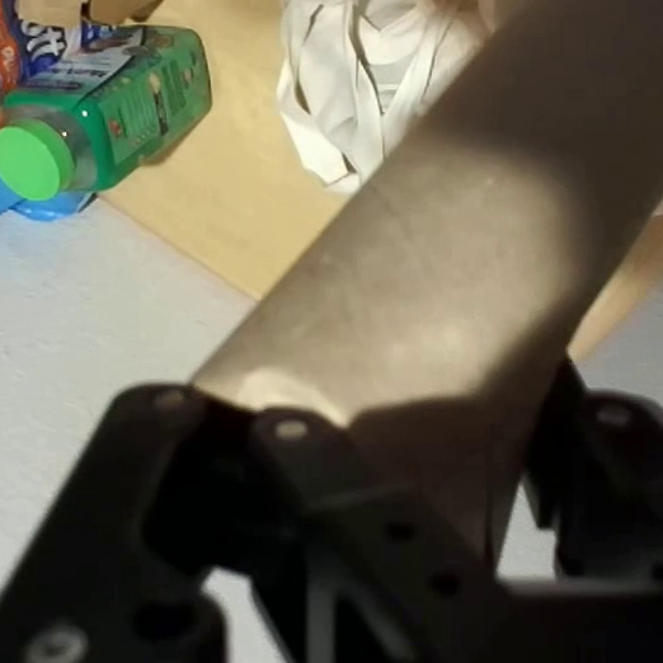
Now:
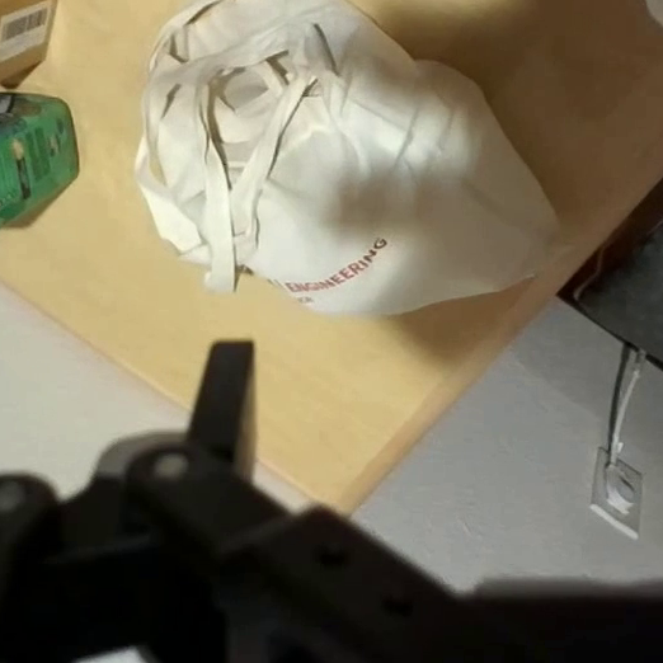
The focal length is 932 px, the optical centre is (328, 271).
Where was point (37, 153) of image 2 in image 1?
[172, 86]
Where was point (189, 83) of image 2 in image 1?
[333, 3]
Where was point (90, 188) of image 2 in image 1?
[224, 121]
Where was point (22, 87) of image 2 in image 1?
[152, 19]
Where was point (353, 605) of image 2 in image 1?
on the gripper
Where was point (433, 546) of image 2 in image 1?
hidden
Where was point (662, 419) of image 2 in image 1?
out of view
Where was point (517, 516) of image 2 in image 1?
out of view
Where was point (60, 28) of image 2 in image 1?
out of view
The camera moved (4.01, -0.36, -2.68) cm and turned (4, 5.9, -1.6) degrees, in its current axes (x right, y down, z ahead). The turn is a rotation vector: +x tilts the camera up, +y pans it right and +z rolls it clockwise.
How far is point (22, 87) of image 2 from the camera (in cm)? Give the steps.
In image 1: (152, 19)
Lens distortion: small
Without the rotation = (152, 19) rotated by (-4, -5.9, 1.6) degrees = (60, 76)
Disparity in x = 60 - 22 = 38 px
Pixels from centre = 60 - 328 = -268 px
Depth = (focal length * move right - pixels from centre * move ahead) / disparity = (932 * 4.01 - (-268) * (-2.68)) / 38 = (3737.32 - 718.24) / 38 = 3019.08 / 38 = 79.4 cm
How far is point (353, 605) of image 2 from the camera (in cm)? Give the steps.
In image 1: it moves with the camera, so can't triangulate
Estimated depth ≈ 8.5 cm
